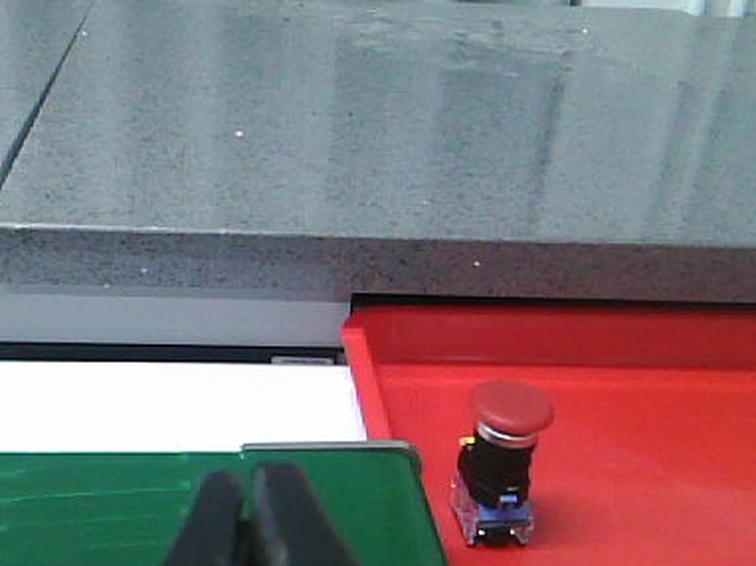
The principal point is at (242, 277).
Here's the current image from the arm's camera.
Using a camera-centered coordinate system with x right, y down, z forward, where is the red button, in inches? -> (4.9, 2.4, 17.8)
